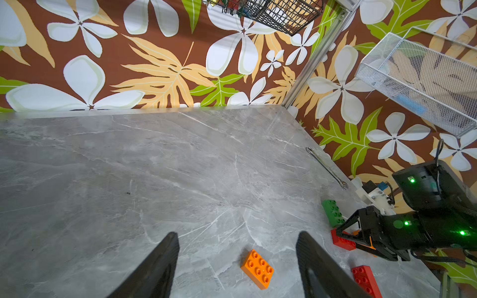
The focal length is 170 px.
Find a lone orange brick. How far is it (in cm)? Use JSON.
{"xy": [258, 268], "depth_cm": 28.3}
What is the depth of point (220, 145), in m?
0.461
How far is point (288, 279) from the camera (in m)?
0.314
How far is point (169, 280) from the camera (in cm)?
8.4
